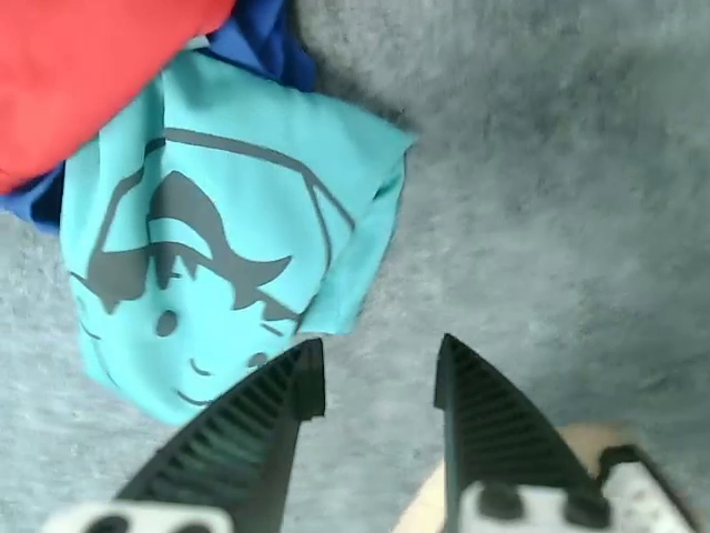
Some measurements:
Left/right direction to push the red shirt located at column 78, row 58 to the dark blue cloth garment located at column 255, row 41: right.
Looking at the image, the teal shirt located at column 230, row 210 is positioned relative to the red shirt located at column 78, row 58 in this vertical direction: down.
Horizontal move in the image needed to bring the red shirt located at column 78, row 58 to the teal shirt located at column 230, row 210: right.
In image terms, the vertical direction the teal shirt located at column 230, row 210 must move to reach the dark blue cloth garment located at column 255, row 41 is up.
